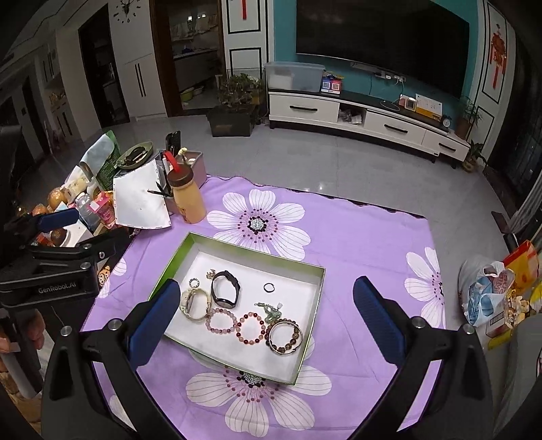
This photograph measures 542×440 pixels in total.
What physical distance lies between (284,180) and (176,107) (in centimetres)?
205.6

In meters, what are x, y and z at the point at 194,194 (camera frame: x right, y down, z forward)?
(-0.172, -0.060, 0.467)

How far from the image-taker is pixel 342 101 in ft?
4.63

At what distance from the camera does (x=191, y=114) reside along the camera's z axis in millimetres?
2243

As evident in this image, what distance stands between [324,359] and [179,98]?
3.03 m

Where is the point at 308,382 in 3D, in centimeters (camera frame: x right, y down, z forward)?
(6.9, 27.8, 27.3)

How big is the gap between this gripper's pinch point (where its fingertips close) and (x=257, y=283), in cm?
29.0

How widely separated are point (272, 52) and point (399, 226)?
1.87m

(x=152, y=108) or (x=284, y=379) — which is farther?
(x=152, y=108)

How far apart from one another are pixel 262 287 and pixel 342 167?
126.9 cm

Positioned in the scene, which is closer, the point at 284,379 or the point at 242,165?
the point at 284,379

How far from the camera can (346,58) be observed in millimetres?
1305

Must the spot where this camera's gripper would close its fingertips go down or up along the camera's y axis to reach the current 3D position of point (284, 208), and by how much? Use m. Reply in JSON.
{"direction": "up", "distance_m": 0.066}

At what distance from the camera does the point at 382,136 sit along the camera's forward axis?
152.6 centimetres

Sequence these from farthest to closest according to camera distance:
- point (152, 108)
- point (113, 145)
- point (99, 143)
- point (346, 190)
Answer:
point (152, 108) > point (346, 190) > point (113, 145) > point (99, 143)

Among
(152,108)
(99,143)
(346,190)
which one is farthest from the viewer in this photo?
(152,108)

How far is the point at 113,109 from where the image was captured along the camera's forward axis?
8.670ft

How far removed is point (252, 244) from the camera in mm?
469

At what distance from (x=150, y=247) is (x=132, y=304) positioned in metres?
0.15

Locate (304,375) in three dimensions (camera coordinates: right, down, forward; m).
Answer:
(0.063, 0.268, 0.282)

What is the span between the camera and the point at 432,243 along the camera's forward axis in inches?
17.51

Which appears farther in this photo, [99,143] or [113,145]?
[113,145]

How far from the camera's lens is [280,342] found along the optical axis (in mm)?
324

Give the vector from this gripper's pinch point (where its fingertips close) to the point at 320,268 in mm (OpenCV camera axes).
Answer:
(90, 47, 214)

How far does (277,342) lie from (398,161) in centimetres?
176.2

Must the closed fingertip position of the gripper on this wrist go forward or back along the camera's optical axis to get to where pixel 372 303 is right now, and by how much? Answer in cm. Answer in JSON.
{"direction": "back", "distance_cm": 3.9}

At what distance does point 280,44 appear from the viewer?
4.570 ft
